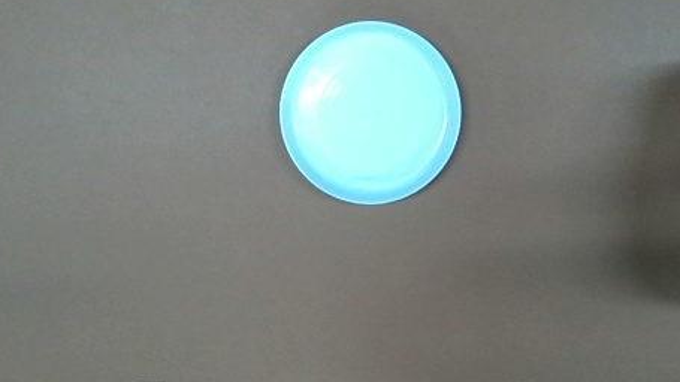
* **the light blue plate at pixel (372, 96) est. width:** 18.6 centimeters
* **the light blue plate at pixel (372, 96) camera range:** 60.1 centimeters
